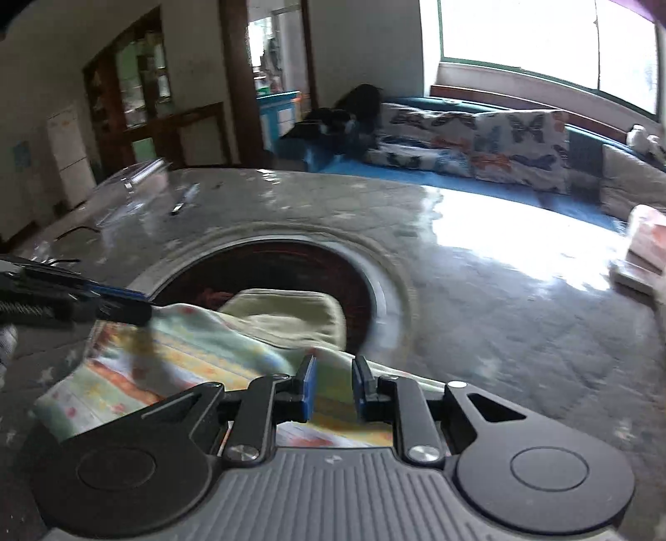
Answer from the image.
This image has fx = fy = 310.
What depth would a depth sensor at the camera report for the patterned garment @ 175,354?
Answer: approximately 7.8 inches
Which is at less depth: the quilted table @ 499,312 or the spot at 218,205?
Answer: the quilted table @ 499,312
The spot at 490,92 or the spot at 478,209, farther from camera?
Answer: the spot at 490,92
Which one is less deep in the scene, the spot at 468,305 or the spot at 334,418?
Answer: the spot at 334,418
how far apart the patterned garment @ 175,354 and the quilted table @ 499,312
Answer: approximately 10.2 inches
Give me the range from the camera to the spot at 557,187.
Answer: approximately 50.3 inches
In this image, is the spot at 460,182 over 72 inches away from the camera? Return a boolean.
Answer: false
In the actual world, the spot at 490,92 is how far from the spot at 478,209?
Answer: approximately 77.5 inches
